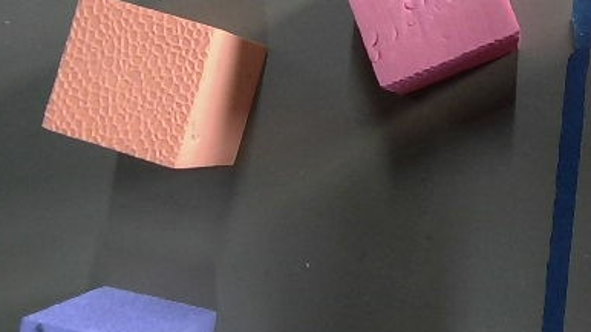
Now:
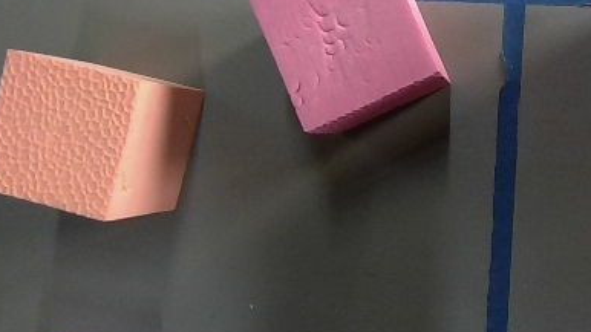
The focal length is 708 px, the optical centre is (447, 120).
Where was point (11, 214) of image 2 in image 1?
[67, 163]
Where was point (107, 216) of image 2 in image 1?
[177, 164]
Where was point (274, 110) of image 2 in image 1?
[338, 69]
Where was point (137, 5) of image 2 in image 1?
out of view
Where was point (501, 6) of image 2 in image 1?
out of view
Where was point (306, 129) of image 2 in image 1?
[382, 83]
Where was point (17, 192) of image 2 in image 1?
[86, 135]
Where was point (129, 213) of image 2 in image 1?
[196, 163]
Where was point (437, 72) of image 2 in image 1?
[516, 32]
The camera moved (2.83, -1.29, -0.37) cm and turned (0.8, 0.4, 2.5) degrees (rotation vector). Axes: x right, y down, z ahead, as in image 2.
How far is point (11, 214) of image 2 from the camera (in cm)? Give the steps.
Same point in image 1: (67, 163)
Lens distortion: small
Without the rotation = (67, 163) rotated by (-0.8, -0.4, -2.5) degrees = (63, 190)
Shift in x = 63 - 11 = 52 px
Pixels from centre = 63 - 447 = -384 px
Depth = (focal length × move right - pixels from centre × move ahead) / shift = (708 × 2.83 - (-384) × (-0.37)) / 52 = (2003.64 - 142.08) / 52 = 1861.56 / 52 = 35.8 cm
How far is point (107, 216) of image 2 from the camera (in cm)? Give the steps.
Same point in image 1: (177, 164)
Lens distortion: small
Without the rotation = (177, 164) rotated by (-0.8, -0.4, -2.5) degrees = (173, 186)
Shift in x = 173 - 107 = 66 px
Pixels from centre = 173 - 447 = -274 px
Depth = (focal length × move right - pixels from centre × move ahead) / shift = (708 × 2.83 - (-274) × (-0.37)) / 66 = (2003.64 - 101.38) / 66 = 1902.26 / 66 = 28.8 cm
